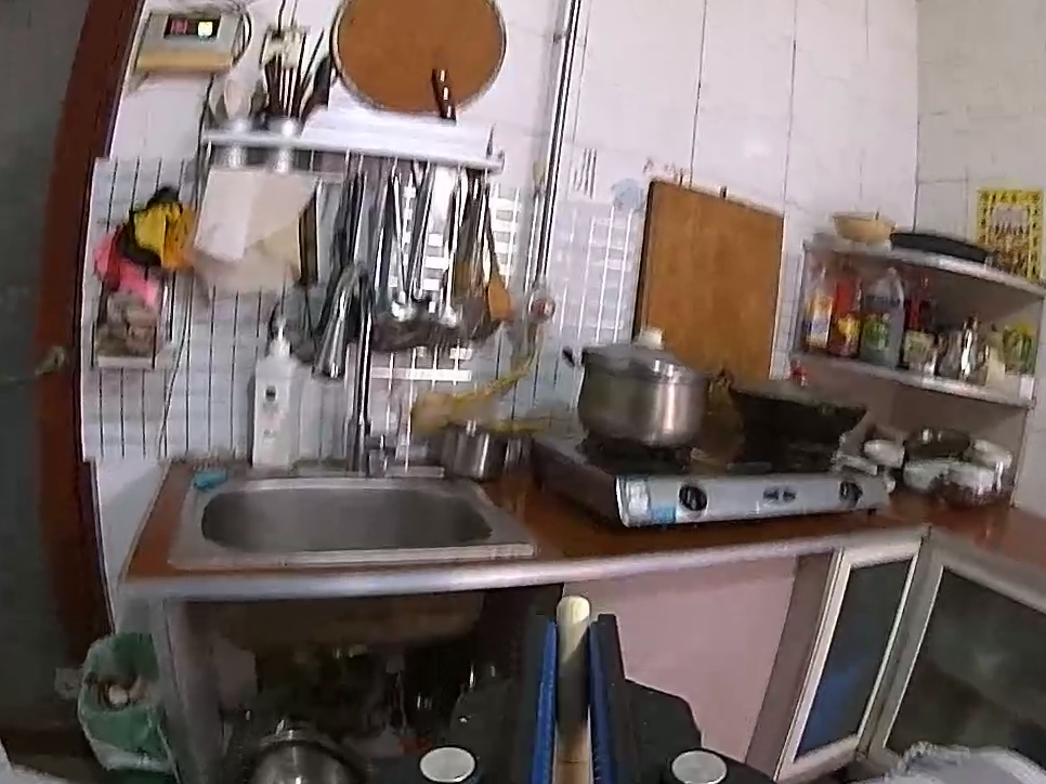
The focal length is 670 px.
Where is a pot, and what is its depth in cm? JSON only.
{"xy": [639, 392], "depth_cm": 115.5}
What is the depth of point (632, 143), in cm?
143.1
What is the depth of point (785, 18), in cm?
152.6
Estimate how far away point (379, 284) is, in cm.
118.8
